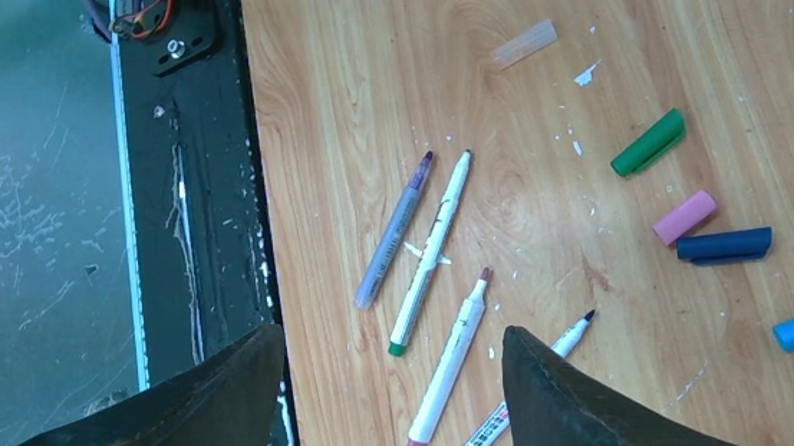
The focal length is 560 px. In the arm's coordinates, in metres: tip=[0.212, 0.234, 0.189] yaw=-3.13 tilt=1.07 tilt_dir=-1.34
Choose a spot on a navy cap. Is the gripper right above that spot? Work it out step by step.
Navy cap: at (737, 245)
Spot straight below the gripper: (521, 349)
Gap right in the picture ≈ 0.109 m
Gap up in the picture ≈ 0.048 m
Picture right, in the arm's axes = (cos(yaw), sin(yaw)) = (cos(-3.13), sin(-3.13)) = (-1.000, -0.012)
Picture up, in the arm's axes = (-sin(yaw), cos(yaw)) = (0.012, -1.000)
Move = gap right * picture right + gap up * picture up = 0.109 * (-1.000, -0.012) + 0.048 * (0.012, -1.000) = (-0.108, -0.049) m
Target = tip + move = (0.212, 0.234) + (-0.108, -0.049) = (0.104, 0.185) m
Length of the move = sqrt((-0.108)^2 + (-0.049)^2) = 0.119 m
Lined up (within 0.02 m)? 0.119 >= 0.02, so no
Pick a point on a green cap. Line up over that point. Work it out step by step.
Green cap: at (666, 134)
Spot straight below the gripper: (521, 349)
Gap right in the picture ≈ 0.081 m
Gap up in the picture ≈ 0.109 m
Picture right, in the arm's axes = (cos(yaw), sin(yaw)) = (cos(-3.13), sin(-3.13)) = (-1.000, -0.012)
Picture up, in the arm's axes = (-sin(yaw), cos(yaw)) = (0.012, -1.000)
Move = gap right * picture right + gap up * picture up = 0.081 * (-1.000, -0.012) + 0.109 * (0.012, -1.000) = (-0.080, -0.110) m
Target = tip + move = (0.212, 0.234) + (-0.080, -0.110) = (0.132, 0.124) m
Length of the move = sqrt((-0.080)^2 + (-0.110)^2) = 0.136 m
Lined up before moving (within 0.02 m)? 0.136 >= 0.02, so no
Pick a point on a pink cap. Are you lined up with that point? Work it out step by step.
Pink cap: at (698, 207)
Spot straight below the gripper: (521, 349)
Gap right in the picture ≈ 0.093 m
Gap up in the picture ≈ 0.069 m
Picture right, in the arm's axes = (cos(yaw), sin(yaw)) = (cos(-3.13), sin(-3.13)) = (-1.000, -0.012)
Picture up, in the arm's axes = (-sin(yaw), cos(yaw)) = (0.012, -1.000)
Move = gap right * picture right + gap up * picture up = 0.093 * (-1.000, -0.012) + 0.069 * (0.012, -1.000) = (-0.092, -0.070) m
Target = tip + move = (0.212, 0.234) + (-0.092, -0.070) = (0.120, 0.164) m
Length of the move = sqrt((-0.092)^2 + (-0.070)^2) = 0.116 m
Lined up (within 0.02 m)? 0.116 >= 0.02, so no
